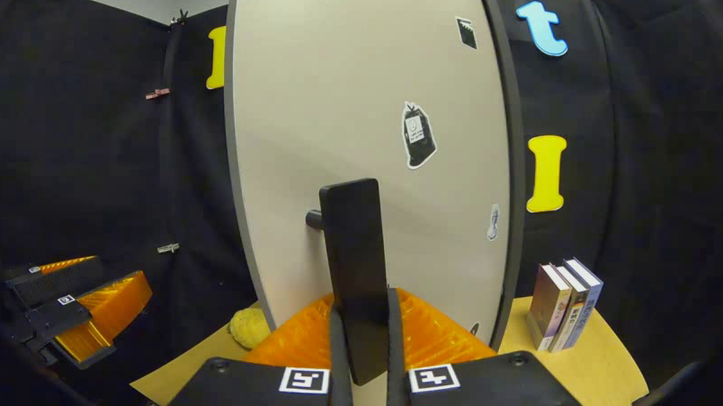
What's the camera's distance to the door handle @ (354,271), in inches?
Roughly 4.9 in from the viewpoint.
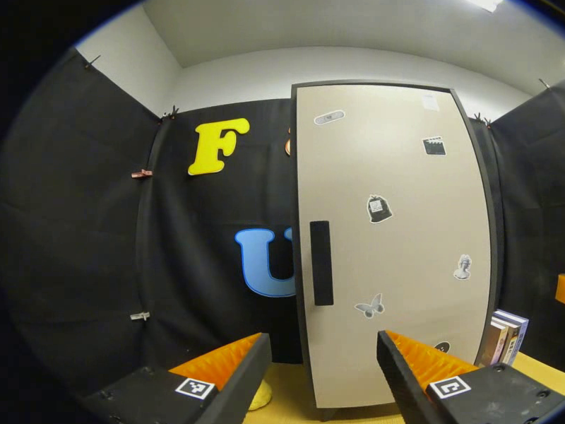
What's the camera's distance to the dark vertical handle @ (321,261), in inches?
Roughly 13.6 in from the viewpoint.
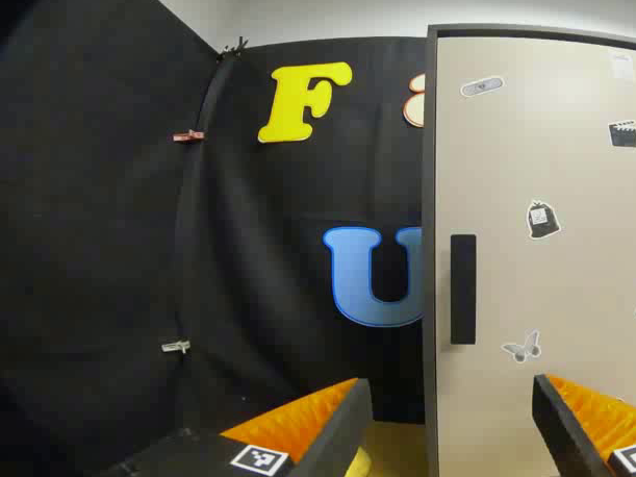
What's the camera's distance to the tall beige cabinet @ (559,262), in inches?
Roughly 11.9 in from the viewpoint.
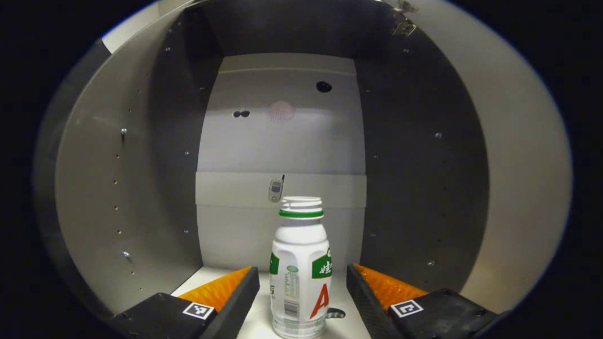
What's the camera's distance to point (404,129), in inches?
Roughly 8.3 in from the viewpoint.
